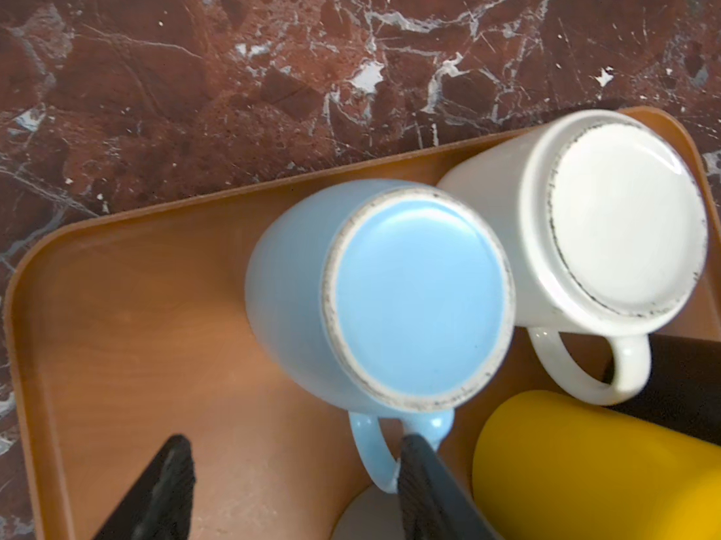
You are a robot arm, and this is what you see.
[request] After a horizontal flip of the image, would the light-blue mug at [379, 275] sit on the left side of the white mug at [588, 199]?
[reply] No.
[request] To touch the light-blue mug at [379, 275] and then the white mug at [588, 199], should the gripper travel to the right or left?
[reply] Right.
